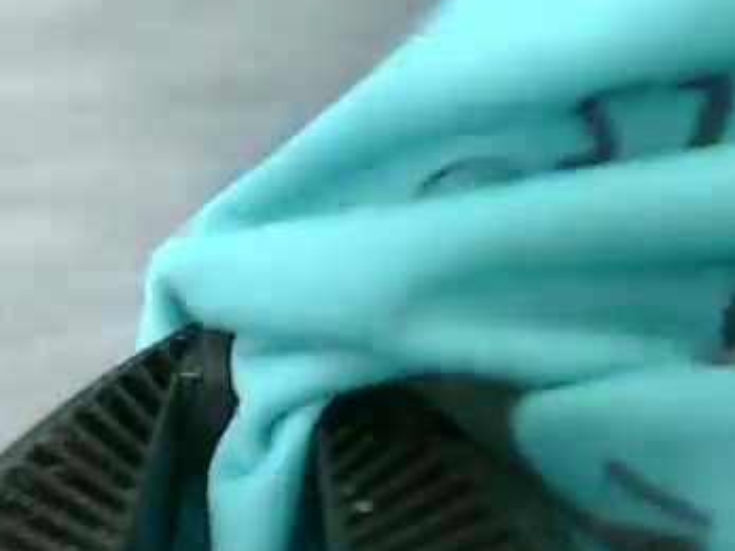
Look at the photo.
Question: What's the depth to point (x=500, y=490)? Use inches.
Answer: 4.0 in

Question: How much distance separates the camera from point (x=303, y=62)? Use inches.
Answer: 4.3 in

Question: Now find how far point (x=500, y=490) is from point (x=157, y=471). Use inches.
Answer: 1.4 in

